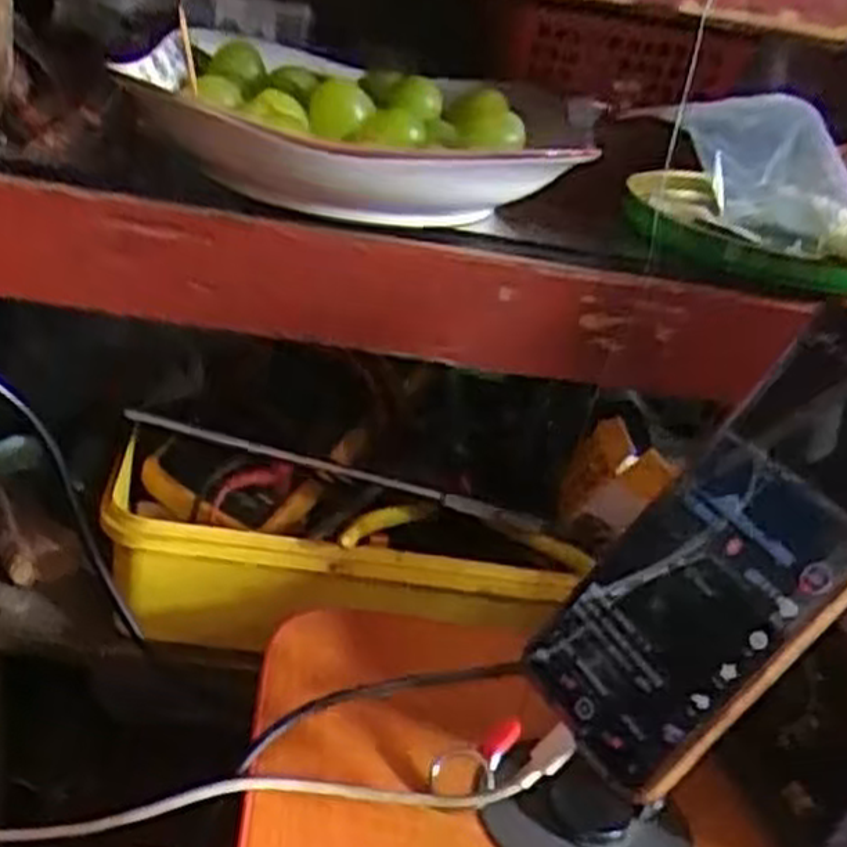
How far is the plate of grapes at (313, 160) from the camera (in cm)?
44.4
